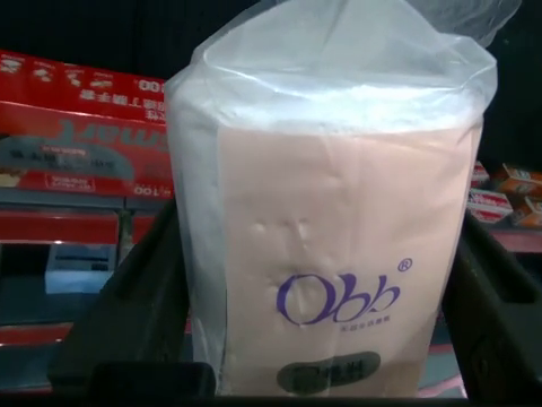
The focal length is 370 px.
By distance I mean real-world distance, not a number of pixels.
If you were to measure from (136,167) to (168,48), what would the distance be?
288 millimetres

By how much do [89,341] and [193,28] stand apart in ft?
1.949

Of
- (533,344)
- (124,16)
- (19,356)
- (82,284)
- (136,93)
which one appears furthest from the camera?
(19,356)

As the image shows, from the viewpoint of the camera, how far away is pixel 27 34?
540 mm

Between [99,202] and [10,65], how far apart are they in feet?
0.524

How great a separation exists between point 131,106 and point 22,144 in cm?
10.5

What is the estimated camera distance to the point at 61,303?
2.427 ft

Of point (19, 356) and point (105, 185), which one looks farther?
point (19, 356)

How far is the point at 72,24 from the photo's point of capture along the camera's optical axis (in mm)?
540

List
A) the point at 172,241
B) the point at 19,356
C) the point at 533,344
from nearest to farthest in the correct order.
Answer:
the point at 533,344
the point at 172,241
the point at 19,356

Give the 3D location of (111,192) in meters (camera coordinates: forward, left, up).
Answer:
(0.429, 0.185, 0.012)

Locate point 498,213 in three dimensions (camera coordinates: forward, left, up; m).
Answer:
(0.612, -0.389, -0.017)

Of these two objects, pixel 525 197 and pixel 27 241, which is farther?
pixel 525 197

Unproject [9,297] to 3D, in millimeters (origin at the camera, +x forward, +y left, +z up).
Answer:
(711, 501, -181)

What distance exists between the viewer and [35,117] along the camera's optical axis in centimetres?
32.1

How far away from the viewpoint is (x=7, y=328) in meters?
0.688

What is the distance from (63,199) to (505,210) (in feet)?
2.157

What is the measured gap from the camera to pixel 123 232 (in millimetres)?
436

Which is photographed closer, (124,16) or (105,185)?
(105,185)

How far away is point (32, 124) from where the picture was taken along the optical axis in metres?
0.328

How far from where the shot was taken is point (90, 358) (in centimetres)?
6.6

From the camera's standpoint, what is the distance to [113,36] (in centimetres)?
56.5

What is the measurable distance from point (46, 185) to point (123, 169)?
0.086m
